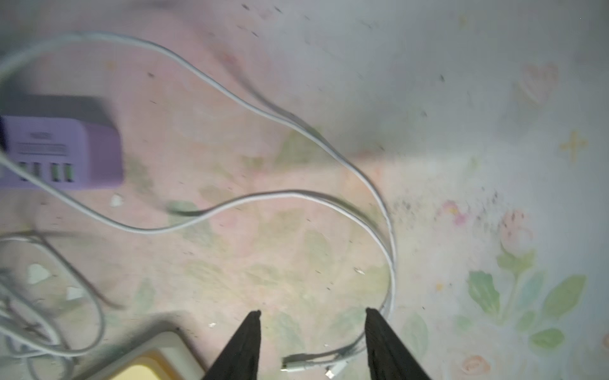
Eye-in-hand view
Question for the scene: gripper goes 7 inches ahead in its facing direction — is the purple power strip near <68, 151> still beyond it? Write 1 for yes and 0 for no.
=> 0
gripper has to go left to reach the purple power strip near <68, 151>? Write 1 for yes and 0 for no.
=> 1
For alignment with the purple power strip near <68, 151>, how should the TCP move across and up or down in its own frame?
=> 7.1 inches to the left; 1.8 inches up
